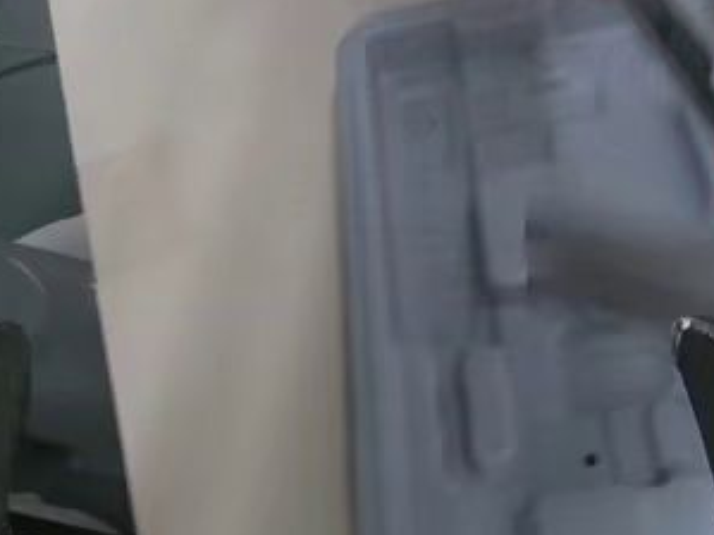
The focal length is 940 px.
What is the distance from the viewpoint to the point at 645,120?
24.7cm

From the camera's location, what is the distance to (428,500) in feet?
0.673

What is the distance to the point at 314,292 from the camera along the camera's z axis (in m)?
0.255

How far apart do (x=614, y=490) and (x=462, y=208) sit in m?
0.081

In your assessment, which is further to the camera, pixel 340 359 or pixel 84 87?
pixel 84 87

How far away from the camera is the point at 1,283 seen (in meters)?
0.417

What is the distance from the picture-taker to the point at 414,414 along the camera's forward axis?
0.214 metres

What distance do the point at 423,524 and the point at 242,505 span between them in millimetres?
52

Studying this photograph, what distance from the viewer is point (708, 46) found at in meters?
0.171

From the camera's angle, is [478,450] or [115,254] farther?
[115,254]

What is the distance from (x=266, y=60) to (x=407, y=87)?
2.32 inches

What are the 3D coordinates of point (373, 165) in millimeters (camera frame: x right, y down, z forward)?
(4, -26, 244)

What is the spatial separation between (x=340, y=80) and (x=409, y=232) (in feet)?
0.156

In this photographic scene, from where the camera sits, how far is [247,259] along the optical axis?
266mm

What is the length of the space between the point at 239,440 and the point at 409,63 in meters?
0.113

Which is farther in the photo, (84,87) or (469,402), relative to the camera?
(84,87)

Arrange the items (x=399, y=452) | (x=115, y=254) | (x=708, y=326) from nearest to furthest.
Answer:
1. (x=708, y=326)
2. (x=399, y=452)
3. (x=115, y=254)

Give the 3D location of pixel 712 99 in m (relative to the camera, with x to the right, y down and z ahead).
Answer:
(0.064, -0.030, 0.171)

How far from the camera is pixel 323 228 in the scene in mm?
264

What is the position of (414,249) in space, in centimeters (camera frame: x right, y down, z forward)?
(1.4, -0.5, 23.9)

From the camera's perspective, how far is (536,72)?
0.261 metres

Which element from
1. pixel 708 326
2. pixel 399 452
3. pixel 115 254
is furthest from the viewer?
pixel 115 254

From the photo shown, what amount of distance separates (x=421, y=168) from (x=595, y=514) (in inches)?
3.96
